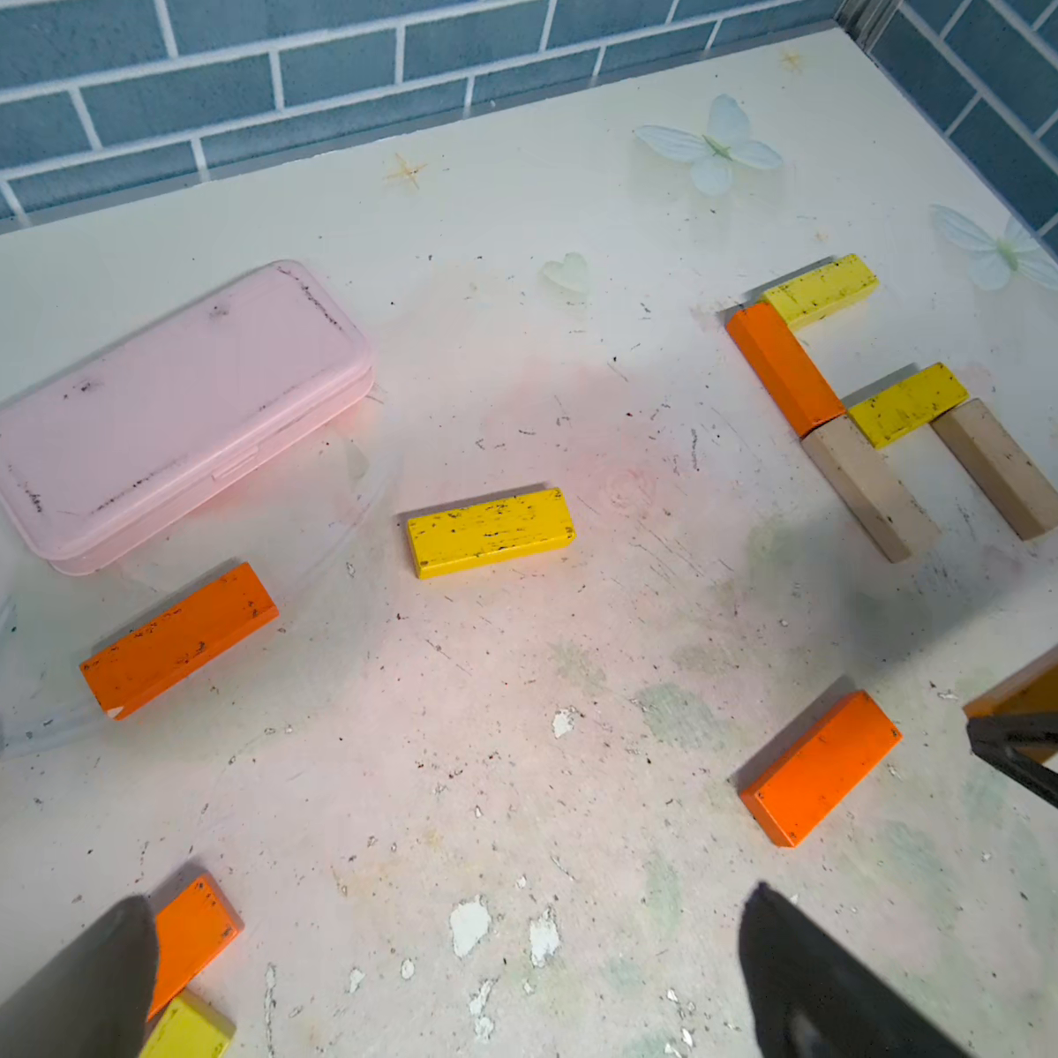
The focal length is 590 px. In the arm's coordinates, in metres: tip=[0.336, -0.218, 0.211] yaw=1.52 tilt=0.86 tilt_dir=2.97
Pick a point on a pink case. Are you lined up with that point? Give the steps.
Pink case: pixel (145, 431)
Spot straight below the gripper: (391, 847)
Error right in the image ≈ -0.132 m
Error up in the image ≈ 0.183 m
Image right, in the arm's axes = (cos(yaw), sin(yaw)) = (cos(1.52), sin(1.52)) = (0.051, 0.999)
Image up, in the arm's axes = (-sin(yaw), cos(yaw)) = (-0.999, 0.051)
Move = error right · image right + error up · image up = -0.132 · (0.051, 0.999) + 0.183 · (-0.999, 0.051) = (-0.190, -0.123) m
Goal = tip + move = (0.336, -0.218) + (-0.190, -0.123) = (0.146, -0.341) m
Length of the move = √((-0.190)² + (-0.123)²) = 0.226 m
Lined up (within 0.02 m)? 0.226 ≥ 0.02, so no
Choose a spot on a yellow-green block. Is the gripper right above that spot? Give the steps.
Yellow-green block: pixel (468, 537)
Spot straight below the gripper: (391, 847)
Error right in the image ≈ 0.036 m
Error up in the image ≈ 0.141 m
Image right, in the arm's axes = (cos(yaw), sin(yaw)) = (cos(1.52), sin(1.52)) = (0.051, 0.999)
Image up, in the arm's axes = (-sin(yaw), cos(yaw)) = (-0.999, 0.051)
Move = error right · image right + error up · image up = 0.036 · (0.051, 0.999) + 0.141 · (-0.999, 0.051) = (-0.139, 0.043) m
Goal = tip + move = (0.336, -0.218) + (-0.139, 0.043) = (0.197, -0.175) m
Length of the move = √((-0.139)² + 0.043²) = 0.145 m
Lined up (within 0.02 m)? 0.145 ≥ 0.02, so no
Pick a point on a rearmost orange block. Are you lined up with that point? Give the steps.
Rearmost orange block: pixel (757, 327)
Spot straight below the gripper: (391, 847)
Error right in the image ≈ 0.227 m
Error up in the image ≈ 0.287 m
Image right, in the arm's axes = (cos(yaw), sin(yaw)) = (cos(1.52), sin(1.52)) = (0.051, 0.999)
Image up, in the arm's axes = (-sin(yaw), cos(yaw)) = (-0.999, 0.051)
Move = error right · image right + error up · image up = 0.227 · (0.051, 0.999) + 0.287 · (-0.999, 0.051) = (-0.275, 0.241) m
Goal = tip + move = (0.336, -0.218) + (-0.275, 0.241) = (0.061, 0.023) m
Length of the move = √((-0.275)² + 0.241²) = 0.366 m
Lined up (within 0.02 m)? 0.366 ≥ 0.02, so no
